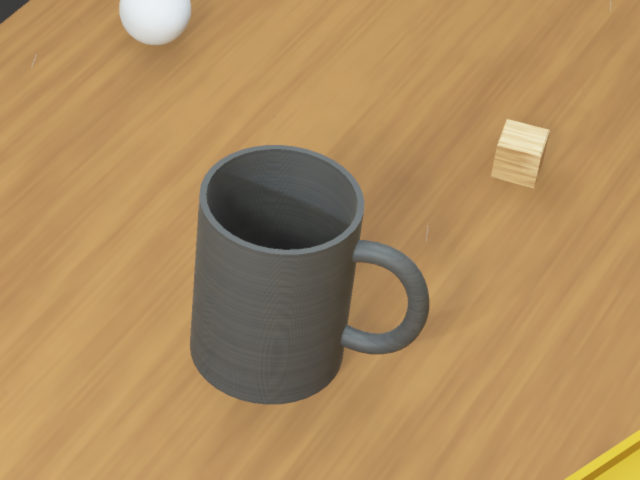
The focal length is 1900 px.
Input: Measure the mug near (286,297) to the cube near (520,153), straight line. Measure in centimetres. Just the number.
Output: 21.3
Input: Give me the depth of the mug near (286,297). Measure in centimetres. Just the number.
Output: 82.6
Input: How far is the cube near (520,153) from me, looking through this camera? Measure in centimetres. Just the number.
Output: 98.9
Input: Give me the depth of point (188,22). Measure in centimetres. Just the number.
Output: 105.5
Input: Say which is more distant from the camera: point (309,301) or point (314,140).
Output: point (314,140)
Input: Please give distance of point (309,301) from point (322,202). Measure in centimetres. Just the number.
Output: 6.0
